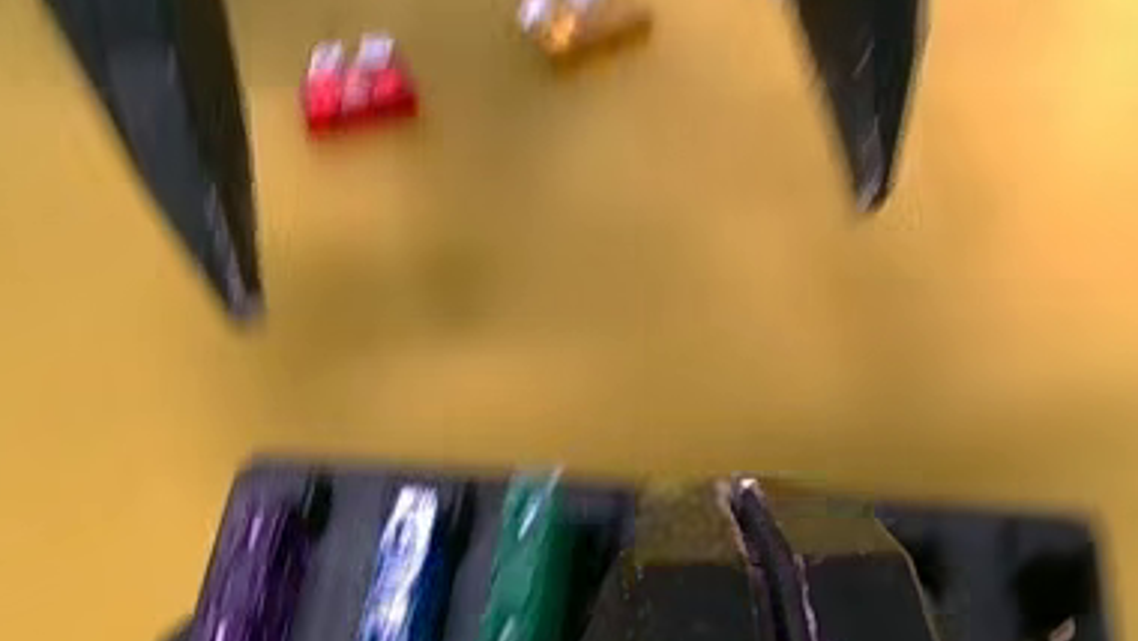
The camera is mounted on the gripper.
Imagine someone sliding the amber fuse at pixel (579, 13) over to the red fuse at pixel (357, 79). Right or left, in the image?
Left
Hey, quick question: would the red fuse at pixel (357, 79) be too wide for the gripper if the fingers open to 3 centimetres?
Nope
